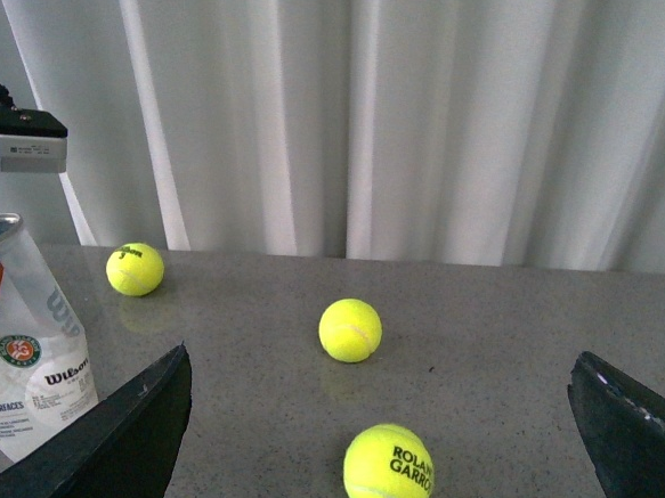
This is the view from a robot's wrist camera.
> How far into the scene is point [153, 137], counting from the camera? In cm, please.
Roughly 62.2 centimetres.
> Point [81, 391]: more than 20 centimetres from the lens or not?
yes
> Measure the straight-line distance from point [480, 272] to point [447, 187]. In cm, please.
Best guess: 13.4 centimetres.
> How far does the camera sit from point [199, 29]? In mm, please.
570 millimetres or so.
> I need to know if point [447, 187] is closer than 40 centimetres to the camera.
no
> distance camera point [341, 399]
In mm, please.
Looks like 449 millimetres.
